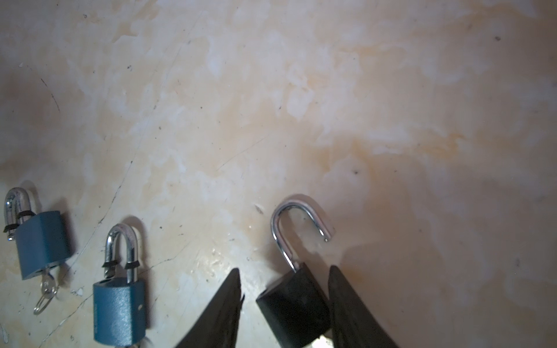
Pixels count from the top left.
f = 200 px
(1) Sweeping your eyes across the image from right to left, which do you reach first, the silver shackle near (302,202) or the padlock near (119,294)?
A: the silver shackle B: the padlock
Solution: A
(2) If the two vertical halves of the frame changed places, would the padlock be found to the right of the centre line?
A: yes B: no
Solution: A
